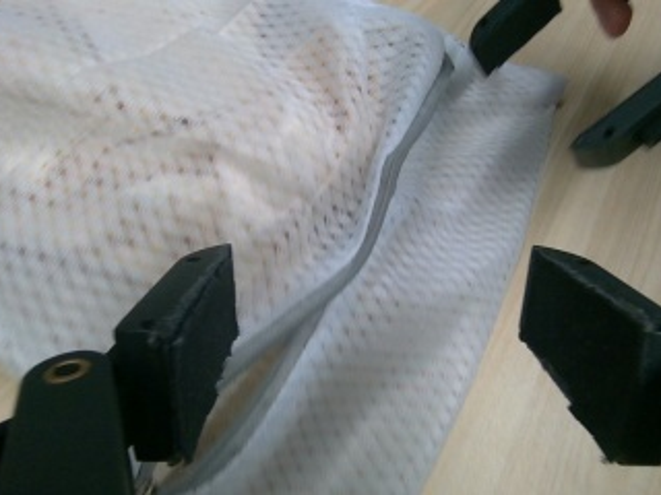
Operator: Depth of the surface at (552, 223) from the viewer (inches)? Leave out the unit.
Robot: 8.3
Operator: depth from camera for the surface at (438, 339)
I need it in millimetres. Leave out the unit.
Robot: 178
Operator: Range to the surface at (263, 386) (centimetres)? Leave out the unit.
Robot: 16.4
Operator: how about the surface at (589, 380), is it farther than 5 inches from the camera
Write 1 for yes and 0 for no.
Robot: 0
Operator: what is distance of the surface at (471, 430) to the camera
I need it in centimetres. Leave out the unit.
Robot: 16.1
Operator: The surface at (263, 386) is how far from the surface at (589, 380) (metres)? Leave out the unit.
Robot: 0.114
